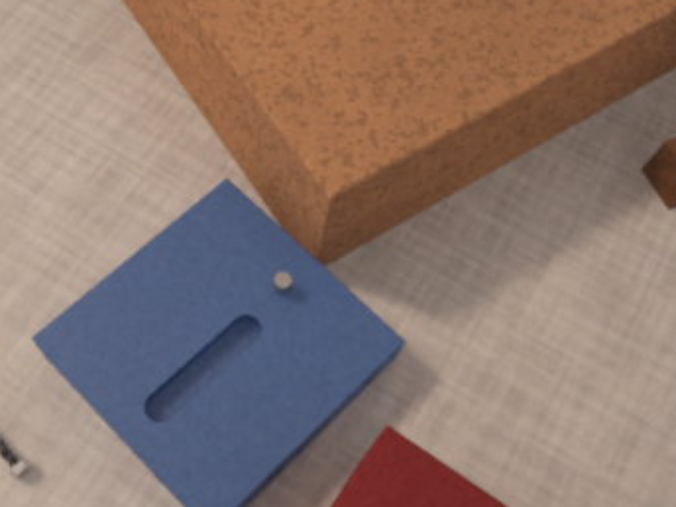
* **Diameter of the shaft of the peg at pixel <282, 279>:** 0.6 cm
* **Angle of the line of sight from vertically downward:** 27 degrees
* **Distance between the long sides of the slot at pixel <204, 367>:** 1.0 cm
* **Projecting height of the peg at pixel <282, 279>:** 0.7 cm
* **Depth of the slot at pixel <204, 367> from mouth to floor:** 0.6 cm
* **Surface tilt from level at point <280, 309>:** 0 degrees
